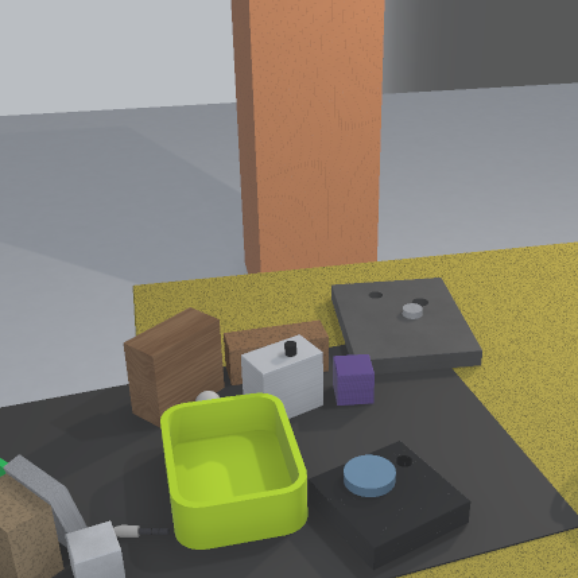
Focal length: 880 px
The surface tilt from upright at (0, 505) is 90°.
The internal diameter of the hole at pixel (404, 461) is 0.019 m.
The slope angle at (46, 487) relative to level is 14°.
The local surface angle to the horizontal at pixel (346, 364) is 0°.
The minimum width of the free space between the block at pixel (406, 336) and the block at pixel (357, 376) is 0.019 m.
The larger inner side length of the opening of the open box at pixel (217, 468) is 0.160 m.
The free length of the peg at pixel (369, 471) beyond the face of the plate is 0.011 m.
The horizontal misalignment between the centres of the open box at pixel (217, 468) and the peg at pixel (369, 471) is 0.146 m.
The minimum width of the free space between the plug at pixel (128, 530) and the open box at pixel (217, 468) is 0.005 m.
